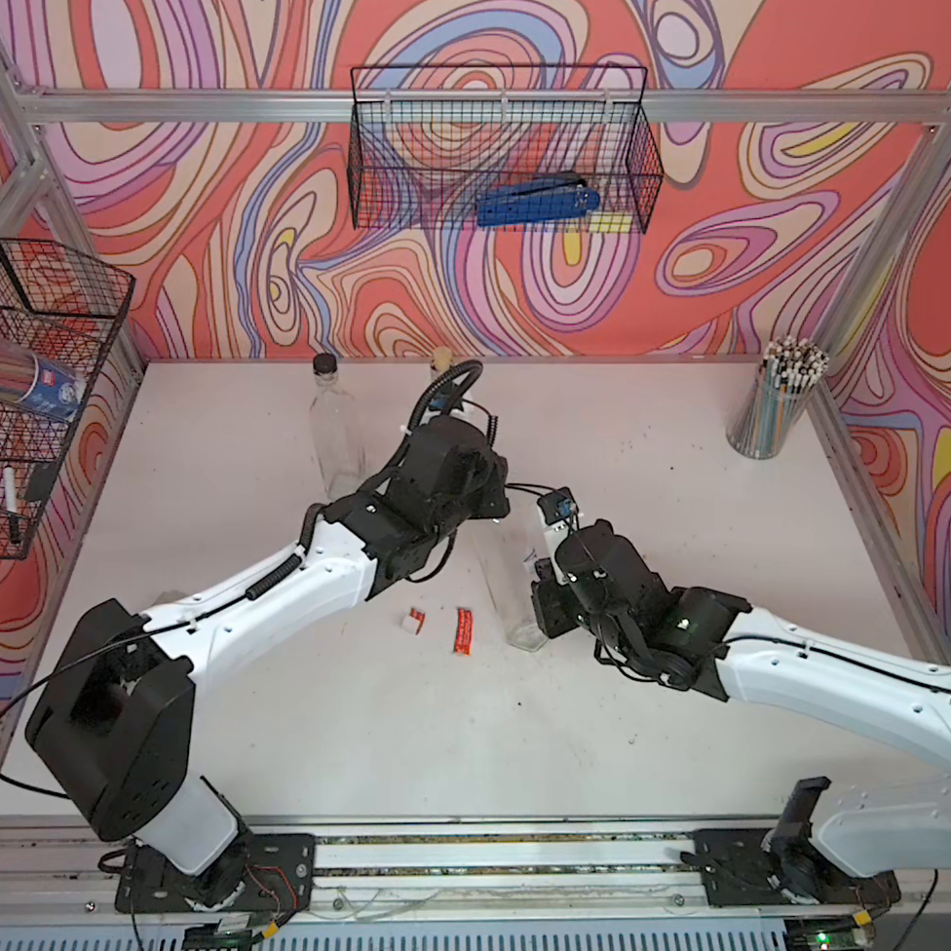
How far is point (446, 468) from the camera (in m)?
0.623
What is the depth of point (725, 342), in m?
1.262
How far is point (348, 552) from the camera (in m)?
0.567
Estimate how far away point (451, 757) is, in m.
0.834
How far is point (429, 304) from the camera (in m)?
1.188
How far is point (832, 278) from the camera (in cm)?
114.6
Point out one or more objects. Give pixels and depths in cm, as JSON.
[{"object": "blue tool in basket", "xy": [546, 201], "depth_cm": 82.8}, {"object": "metal cup with pencils", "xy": [787, 371], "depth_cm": 97.0}]
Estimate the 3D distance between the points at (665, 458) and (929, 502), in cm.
35.5
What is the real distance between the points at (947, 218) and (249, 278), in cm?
100.8
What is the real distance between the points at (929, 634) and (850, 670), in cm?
59.2
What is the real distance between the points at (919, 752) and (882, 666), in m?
0.056
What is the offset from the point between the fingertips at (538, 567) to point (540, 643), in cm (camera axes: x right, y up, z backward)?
0.8, -10.3, -4.5
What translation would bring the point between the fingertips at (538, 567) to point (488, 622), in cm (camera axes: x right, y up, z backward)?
-5.3, -8.8, -9.1
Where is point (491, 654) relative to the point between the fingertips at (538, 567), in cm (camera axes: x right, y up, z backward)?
-5.1, -12.2, -6.6
